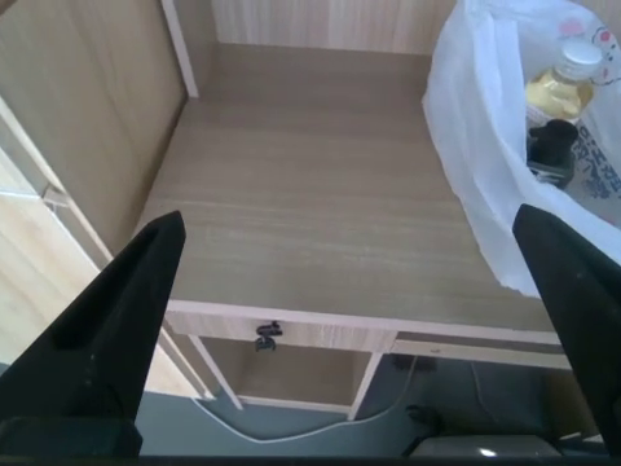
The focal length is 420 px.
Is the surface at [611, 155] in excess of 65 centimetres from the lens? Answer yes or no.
No

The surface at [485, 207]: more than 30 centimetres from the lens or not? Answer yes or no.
Yes

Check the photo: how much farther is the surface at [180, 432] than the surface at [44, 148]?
61 centimetres behind.

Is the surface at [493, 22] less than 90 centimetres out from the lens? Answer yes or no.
Yes

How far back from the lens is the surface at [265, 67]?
Its depth is about 65 centimetres.

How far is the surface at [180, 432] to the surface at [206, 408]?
7 centimetres or so.

